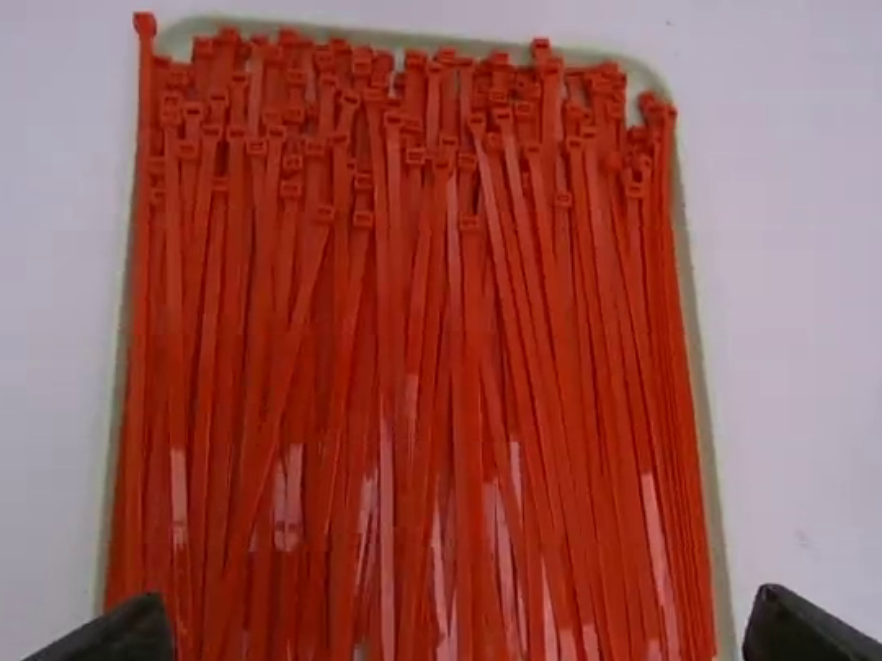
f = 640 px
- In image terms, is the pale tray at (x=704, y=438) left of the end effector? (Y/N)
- N
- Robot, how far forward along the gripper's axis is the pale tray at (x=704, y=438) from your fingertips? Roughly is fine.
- around 19 cm
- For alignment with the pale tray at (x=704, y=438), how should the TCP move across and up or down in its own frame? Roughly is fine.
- right by 11 cm / down by 8 cm
